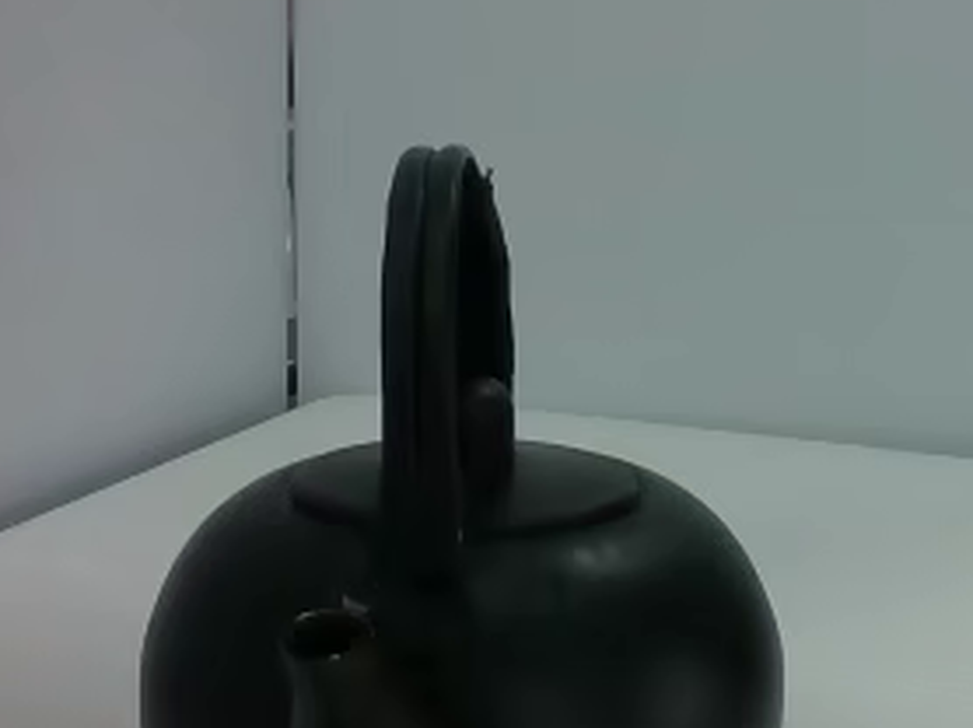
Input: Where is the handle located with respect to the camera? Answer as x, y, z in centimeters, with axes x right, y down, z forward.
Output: (-1.9, -1.7, 38.6)
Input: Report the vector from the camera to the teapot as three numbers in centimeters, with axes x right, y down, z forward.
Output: (-1.6, 5.5, 37.7)
